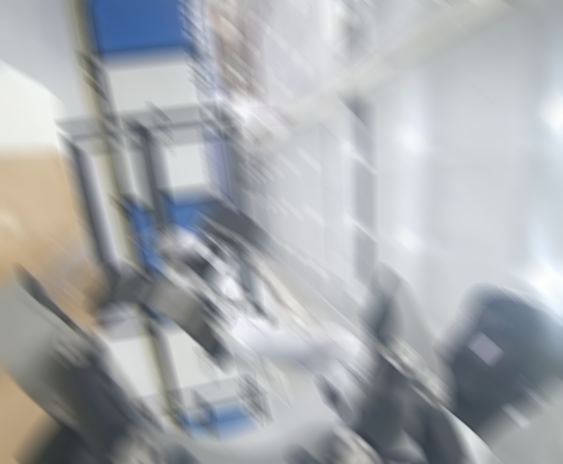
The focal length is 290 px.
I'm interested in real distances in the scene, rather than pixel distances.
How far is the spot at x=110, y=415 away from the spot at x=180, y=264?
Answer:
0.32 meters
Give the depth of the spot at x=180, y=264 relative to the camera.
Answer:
0.36 meters
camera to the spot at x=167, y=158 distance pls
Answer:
3.01 meters
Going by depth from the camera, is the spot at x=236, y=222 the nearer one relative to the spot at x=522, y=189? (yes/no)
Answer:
yes
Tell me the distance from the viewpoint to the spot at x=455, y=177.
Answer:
4.17 meters
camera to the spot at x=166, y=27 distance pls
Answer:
2.80 meters
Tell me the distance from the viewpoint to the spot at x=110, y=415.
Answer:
0.06 meters
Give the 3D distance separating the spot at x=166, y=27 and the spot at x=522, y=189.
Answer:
4.20 meters
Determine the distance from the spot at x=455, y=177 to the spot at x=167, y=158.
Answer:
3.70 meters
